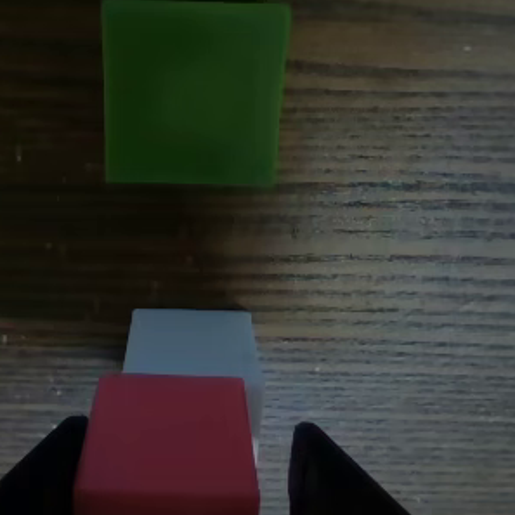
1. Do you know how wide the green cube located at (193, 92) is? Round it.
3 centimetres
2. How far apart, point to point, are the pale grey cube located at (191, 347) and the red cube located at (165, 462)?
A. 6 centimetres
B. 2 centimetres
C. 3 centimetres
C
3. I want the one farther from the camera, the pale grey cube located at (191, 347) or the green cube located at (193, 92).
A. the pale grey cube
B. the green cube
A
